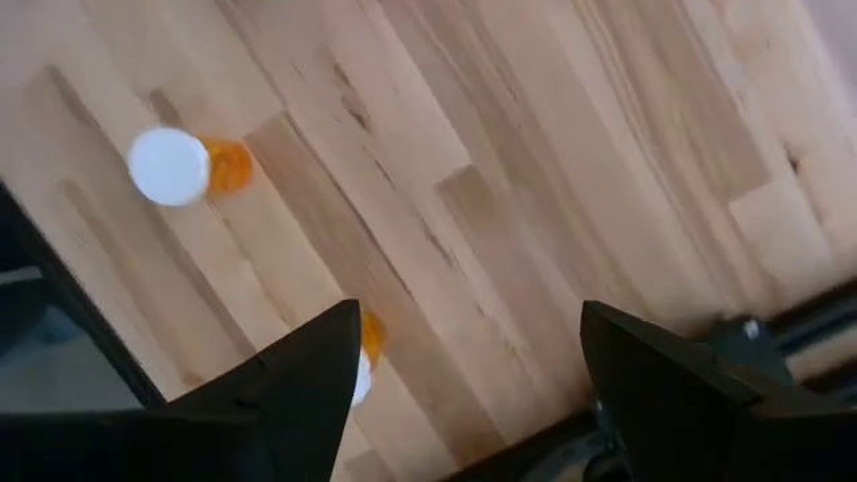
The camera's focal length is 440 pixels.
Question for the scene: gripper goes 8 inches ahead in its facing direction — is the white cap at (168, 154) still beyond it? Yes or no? no
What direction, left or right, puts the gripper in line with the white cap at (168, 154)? left
